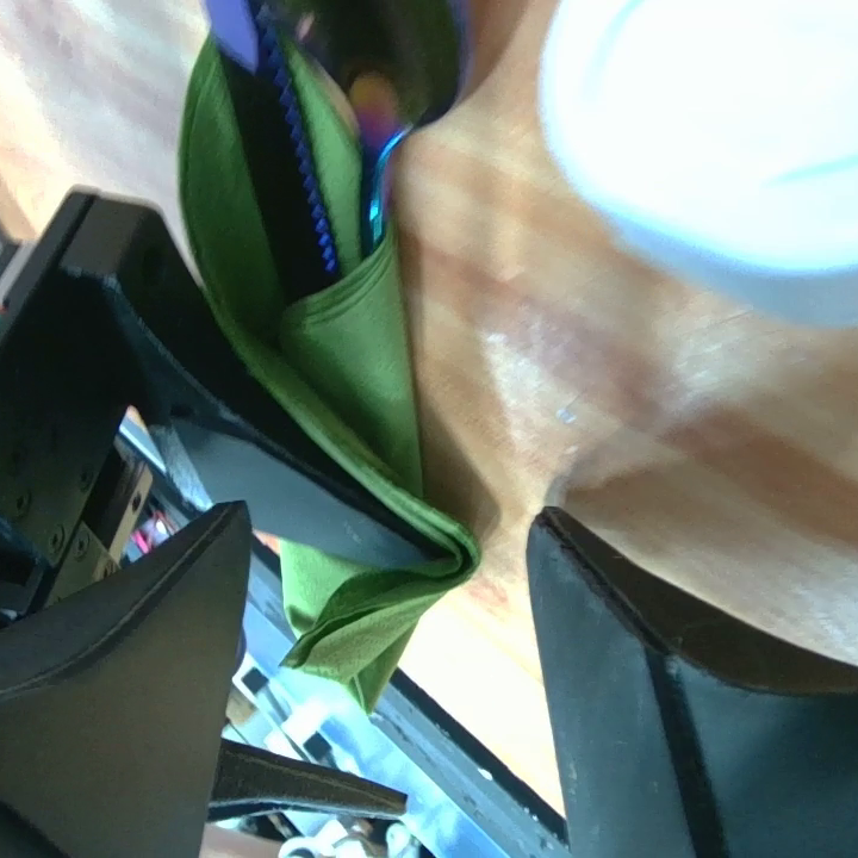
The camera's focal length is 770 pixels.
Within the frame, could more equal-width items be lined up side by side to the right of the blue-purple utensils seen at (283, 135) than to its left? Answer: Yes
Does the left side of the frame lie nearer to the blue-purple utensils seen at (283, 135) than the right side does? Answer: Yes
